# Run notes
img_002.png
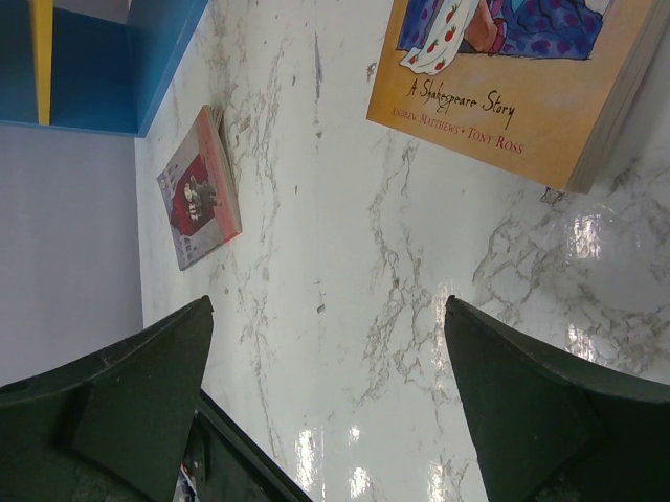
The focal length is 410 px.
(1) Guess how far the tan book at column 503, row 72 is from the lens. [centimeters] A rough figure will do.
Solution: 15 centimeters
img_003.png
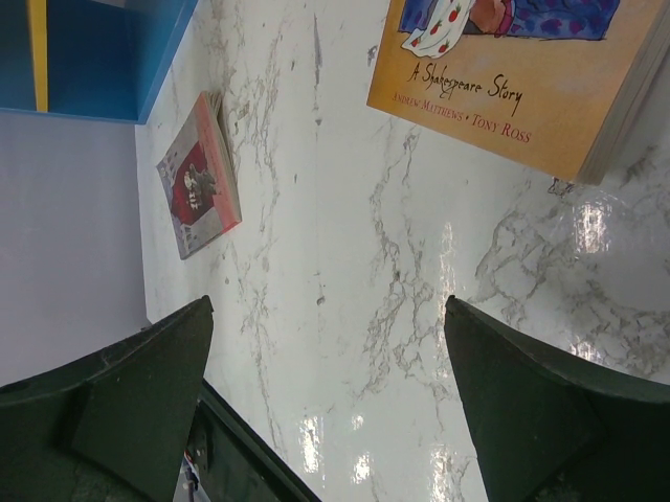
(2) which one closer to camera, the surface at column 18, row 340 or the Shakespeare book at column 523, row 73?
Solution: the Shakespeare book at column 523, row 73
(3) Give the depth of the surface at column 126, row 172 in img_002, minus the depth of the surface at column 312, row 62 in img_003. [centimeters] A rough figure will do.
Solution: 50 centimeters
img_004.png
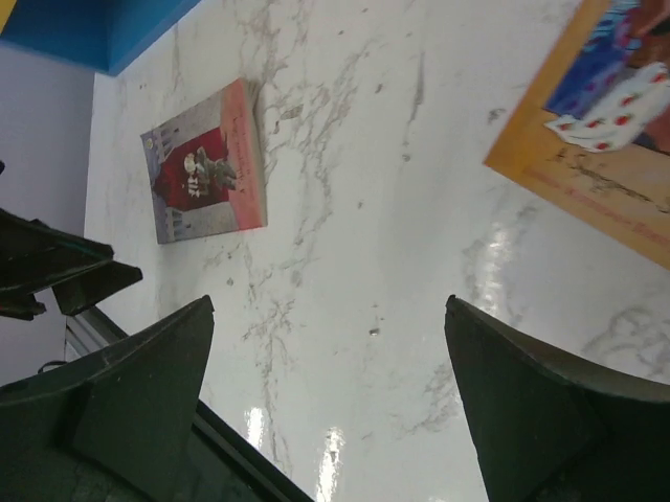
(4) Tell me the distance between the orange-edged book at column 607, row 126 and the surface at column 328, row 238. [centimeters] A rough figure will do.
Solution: 19 centimeters
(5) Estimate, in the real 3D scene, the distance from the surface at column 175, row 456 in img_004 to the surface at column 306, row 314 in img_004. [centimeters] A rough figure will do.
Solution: 21 centimeters
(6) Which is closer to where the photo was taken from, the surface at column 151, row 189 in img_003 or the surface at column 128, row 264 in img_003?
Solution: the surface at column 151, row 189 in img_003
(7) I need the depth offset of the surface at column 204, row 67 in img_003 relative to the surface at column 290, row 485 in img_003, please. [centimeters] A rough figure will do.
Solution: 8 centimeters
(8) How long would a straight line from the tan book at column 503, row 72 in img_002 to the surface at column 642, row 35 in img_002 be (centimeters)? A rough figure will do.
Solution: 5 centimeters
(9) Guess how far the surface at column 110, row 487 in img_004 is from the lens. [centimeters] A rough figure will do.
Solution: 8 centimeters
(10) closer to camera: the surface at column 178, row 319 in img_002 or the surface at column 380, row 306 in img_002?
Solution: the surface at column 178, row 319 in img_002
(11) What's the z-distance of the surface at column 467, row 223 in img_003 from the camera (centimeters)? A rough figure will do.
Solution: 18 centimeters
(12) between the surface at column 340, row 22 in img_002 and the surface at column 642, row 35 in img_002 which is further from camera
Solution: the surface at column 340, row 22 in img_002
